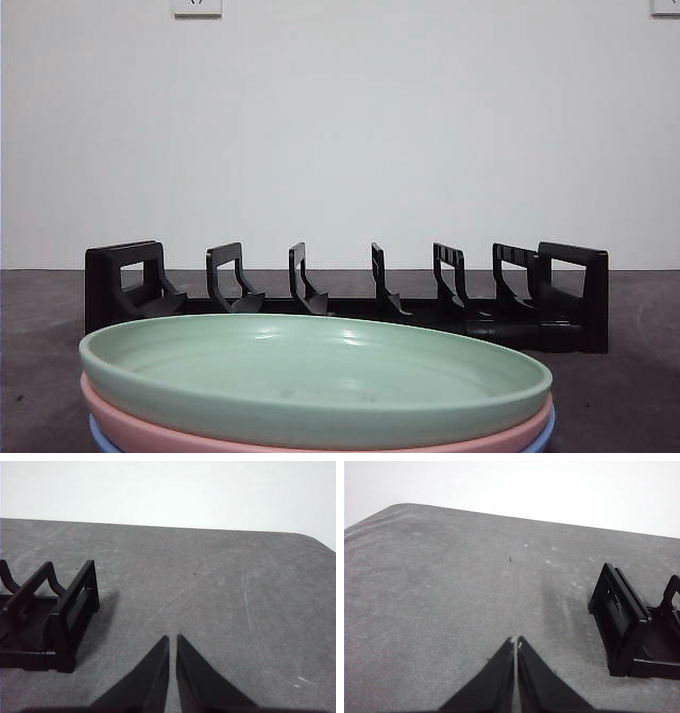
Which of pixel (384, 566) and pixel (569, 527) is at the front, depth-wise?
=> pixel (384, 566)
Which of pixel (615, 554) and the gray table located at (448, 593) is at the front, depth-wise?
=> the gray table located at (448, 593)
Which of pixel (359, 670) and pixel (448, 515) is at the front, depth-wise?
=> pixel (359, 670)
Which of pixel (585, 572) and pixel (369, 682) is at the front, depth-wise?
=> pixel (369, 682)
